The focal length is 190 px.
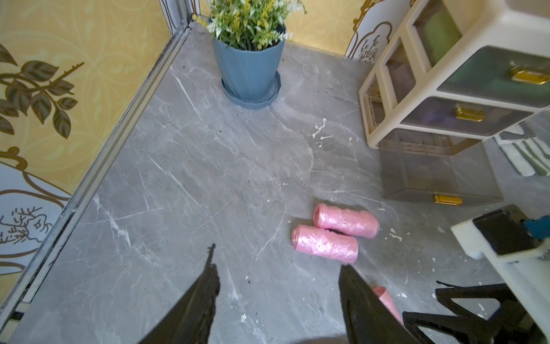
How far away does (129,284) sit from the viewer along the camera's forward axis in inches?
10.49

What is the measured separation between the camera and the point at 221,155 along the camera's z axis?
0.36 m

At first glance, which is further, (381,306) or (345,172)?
(345,172)

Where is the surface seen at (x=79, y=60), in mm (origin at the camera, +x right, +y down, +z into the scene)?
(-315, -159, 307)

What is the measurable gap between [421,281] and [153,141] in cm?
52.2

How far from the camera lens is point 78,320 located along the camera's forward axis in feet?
0.80

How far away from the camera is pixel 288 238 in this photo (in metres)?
0.32

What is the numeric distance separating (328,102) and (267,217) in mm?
293

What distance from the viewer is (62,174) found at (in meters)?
0.32

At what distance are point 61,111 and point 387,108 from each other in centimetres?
54.1

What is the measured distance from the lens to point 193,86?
0.42 meters

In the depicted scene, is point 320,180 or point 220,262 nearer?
point 220,262

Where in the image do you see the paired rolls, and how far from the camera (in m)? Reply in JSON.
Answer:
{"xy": [326, 242], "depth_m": 0.295}

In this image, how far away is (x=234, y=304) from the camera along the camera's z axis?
0.27 m

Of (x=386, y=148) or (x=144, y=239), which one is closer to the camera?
(x=144, y=239)

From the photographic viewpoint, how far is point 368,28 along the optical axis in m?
0.50

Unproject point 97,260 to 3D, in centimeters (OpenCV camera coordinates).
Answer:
(-25.4, 12.5, 27.2)

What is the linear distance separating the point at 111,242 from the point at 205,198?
0.14 metres
